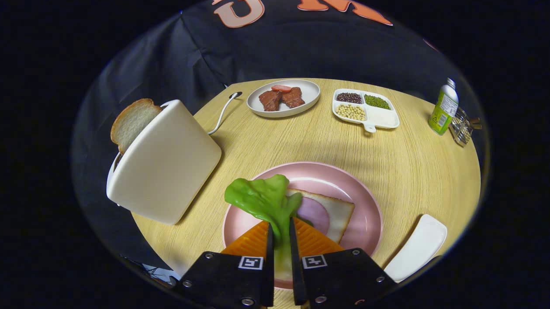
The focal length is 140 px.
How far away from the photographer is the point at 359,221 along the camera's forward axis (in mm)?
142

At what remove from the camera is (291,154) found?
0.862 ft

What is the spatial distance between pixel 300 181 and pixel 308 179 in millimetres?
12

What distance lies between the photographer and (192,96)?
791mm

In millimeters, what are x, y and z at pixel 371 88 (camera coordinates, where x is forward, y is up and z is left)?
(358, 266, -322)

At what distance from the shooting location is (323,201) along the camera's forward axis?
0.544ft

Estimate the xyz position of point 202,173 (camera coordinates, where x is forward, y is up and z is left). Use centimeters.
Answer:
(24.4, -4.0, 13.6)

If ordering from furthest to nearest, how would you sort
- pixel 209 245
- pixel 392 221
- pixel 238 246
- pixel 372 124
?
pixel 372 124
pixel 209 245
pixel 392 221
pixel 238 246

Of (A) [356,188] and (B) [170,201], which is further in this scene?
(B) [170,201]

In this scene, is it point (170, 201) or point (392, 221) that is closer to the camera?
point (392, 221)

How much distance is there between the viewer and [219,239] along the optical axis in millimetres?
183

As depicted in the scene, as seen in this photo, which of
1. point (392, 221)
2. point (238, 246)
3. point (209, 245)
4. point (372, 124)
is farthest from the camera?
point (372, 124)

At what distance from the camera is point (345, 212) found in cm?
14.9

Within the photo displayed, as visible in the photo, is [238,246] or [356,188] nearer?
[238,246]

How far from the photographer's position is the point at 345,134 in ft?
0.848

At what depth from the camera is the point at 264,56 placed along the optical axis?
1.931 feet

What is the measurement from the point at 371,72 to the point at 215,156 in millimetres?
647

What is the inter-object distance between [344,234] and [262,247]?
12.2cm

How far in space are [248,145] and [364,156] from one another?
0.235m

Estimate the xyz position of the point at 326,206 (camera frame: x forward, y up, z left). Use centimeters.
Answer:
(16.1, -7.5, -6.4)

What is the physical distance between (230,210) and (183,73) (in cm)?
101.0

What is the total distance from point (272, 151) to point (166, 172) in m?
0.198

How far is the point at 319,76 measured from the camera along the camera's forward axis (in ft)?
1.811
